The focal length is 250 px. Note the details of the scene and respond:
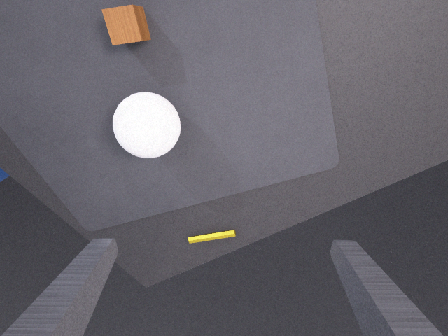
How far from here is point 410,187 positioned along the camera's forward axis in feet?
4.472

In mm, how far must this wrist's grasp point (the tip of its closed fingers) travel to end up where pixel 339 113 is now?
197

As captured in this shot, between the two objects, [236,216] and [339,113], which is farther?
[236,216]

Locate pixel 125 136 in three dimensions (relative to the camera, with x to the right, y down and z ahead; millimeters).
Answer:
(-77, -25, 196)

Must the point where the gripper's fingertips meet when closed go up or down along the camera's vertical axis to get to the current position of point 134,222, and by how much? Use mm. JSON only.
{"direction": "down", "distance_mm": 40}

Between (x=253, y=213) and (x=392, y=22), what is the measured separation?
222mm

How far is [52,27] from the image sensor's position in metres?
0.210

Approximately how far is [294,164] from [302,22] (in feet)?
0.429

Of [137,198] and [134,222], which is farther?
[134,222]

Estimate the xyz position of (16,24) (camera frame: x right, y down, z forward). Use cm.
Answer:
(-17.5, -12.1, 21.0)

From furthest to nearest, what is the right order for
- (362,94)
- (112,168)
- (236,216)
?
1. (236,216)
2. (112,168)
3. (362,94)

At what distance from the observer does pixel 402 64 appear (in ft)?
0.702

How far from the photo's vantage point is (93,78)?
0.752 ft

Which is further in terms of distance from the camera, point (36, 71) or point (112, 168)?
point (112, 168)

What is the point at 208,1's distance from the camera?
0.644 ft

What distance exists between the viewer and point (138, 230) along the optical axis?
1.062 ft

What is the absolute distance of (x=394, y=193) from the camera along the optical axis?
1386 millimetres

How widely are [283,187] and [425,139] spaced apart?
5.69 inches

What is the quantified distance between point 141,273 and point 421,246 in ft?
6.056

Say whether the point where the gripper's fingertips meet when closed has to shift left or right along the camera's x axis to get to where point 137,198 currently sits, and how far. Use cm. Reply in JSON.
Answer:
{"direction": "left", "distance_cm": 10.2}

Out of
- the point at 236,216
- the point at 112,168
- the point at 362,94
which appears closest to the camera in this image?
the point at 362,94

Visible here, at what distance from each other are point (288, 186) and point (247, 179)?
0.047 metres

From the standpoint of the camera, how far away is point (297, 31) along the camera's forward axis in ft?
0.668

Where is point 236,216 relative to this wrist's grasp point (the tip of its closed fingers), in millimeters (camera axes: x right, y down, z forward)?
(16, 30, 209)

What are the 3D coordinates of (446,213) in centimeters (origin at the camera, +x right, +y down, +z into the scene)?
(128.0, 26.4, 143.8)

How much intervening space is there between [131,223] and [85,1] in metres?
0.237

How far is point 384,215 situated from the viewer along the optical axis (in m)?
1.465
